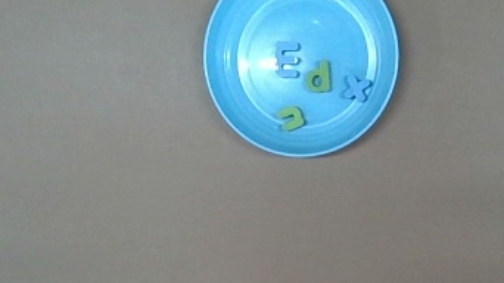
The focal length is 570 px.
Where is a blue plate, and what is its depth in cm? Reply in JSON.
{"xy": [299, 46], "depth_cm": 59.2}
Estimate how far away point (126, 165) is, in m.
0.636
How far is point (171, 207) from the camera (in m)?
0.641
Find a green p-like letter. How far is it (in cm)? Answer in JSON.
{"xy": [319, 77], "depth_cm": 59.6}
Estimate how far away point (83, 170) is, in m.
0.640
